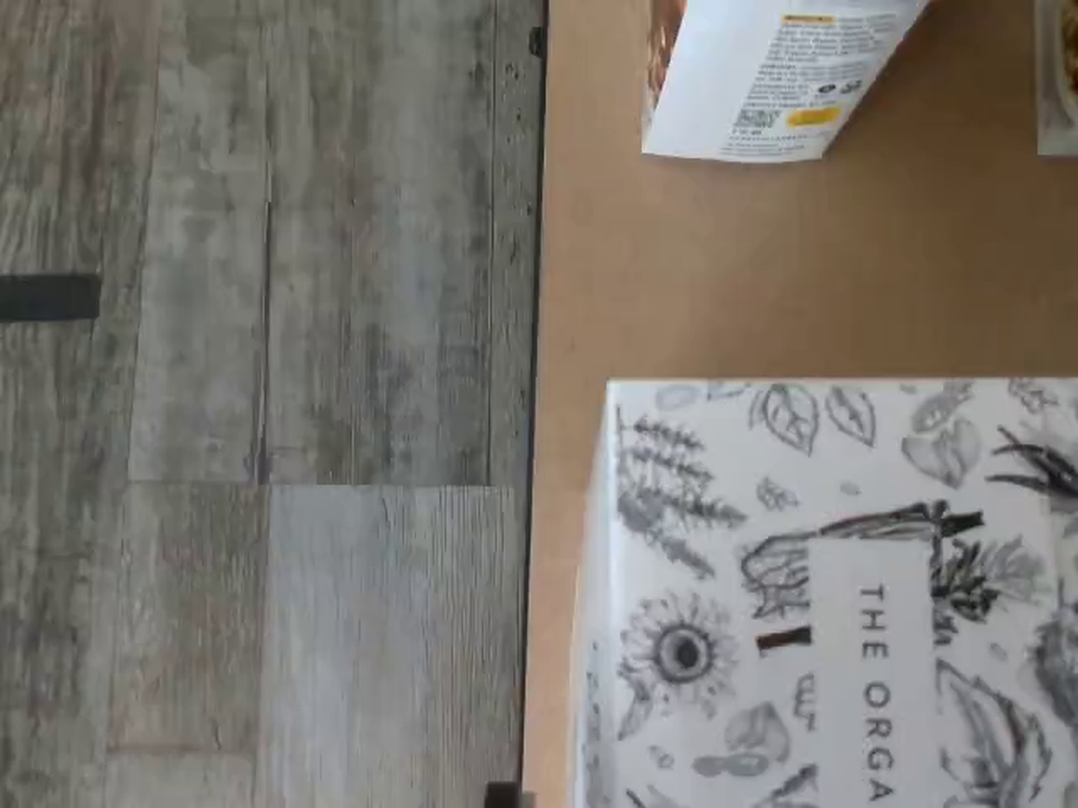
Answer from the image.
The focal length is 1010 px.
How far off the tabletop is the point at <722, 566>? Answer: 182 mm
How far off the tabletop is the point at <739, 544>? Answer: 182 mm
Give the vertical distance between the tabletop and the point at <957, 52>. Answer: 0 mm
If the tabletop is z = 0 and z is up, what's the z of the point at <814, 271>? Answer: 0 mm
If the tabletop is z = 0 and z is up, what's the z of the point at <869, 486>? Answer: 181 mm
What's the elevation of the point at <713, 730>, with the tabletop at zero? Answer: 182 mm
